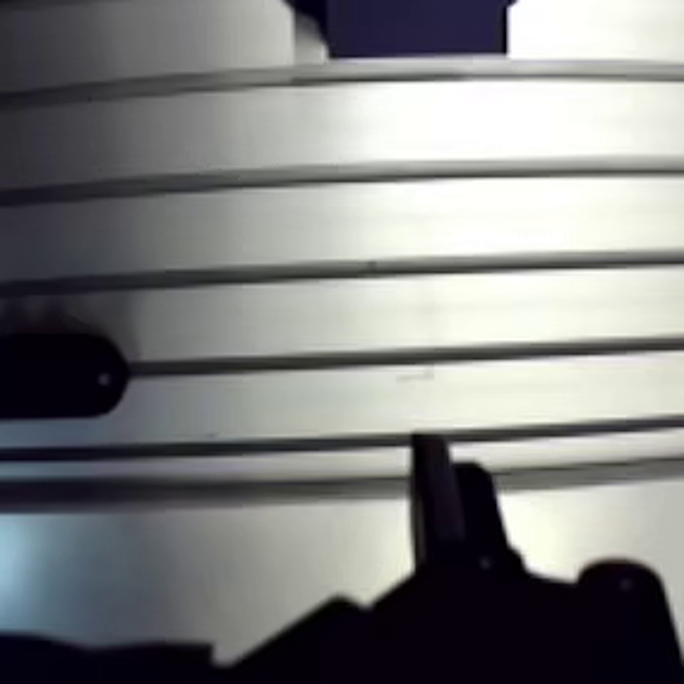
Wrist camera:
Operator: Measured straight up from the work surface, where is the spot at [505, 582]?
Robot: It's 350mm up.
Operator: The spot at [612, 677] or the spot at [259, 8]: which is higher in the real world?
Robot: The spot at [612, 677] is higher.
